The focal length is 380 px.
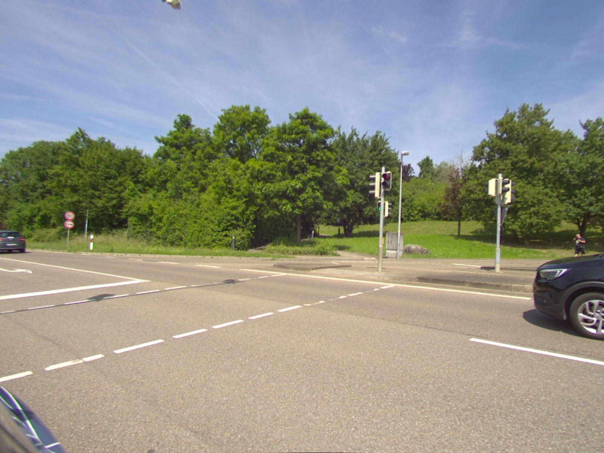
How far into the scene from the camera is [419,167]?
240ft

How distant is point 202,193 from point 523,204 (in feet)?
95.1

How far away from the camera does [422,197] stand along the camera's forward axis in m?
57.6

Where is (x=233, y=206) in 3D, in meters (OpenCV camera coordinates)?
(-5.18, -1.50, 29.06)

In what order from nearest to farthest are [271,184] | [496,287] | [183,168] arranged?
[496,287] < [271,184] < [183,168]

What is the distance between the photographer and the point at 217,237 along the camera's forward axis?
28.6m

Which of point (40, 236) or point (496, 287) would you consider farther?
point (40, 236)

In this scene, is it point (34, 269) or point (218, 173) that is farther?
point (218, 173)

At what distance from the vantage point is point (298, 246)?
2703 cm

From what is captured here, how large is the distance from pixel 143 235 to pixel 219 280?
26825mm

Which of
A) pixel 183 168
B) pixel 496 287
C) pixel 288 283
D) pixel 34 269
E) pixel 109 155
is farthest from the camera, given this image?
pixel 109 155

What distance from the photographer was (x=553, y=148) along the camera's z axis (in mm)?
31951

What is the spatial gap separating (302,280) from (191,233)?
20.2 m

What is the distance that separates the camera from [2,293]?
30.7 ft

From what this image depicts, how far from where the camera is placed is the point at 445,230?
48413 millimetres

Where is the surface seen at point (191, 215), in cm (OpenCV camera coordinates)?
(-857, -84, 2989)

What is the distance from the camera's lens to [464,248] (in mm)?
29672

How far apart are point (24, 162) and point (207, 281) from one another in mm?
61353

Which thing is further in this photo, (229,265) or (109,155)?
(109,155)

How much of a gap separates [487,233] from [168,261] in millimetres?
38023

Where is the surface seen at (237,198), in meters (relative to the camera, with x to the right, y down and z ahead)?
(-5.16, -2.19, 30.41)

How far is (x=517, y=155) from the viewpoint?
31.2 m

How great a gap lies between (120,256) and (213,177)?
10.3 m
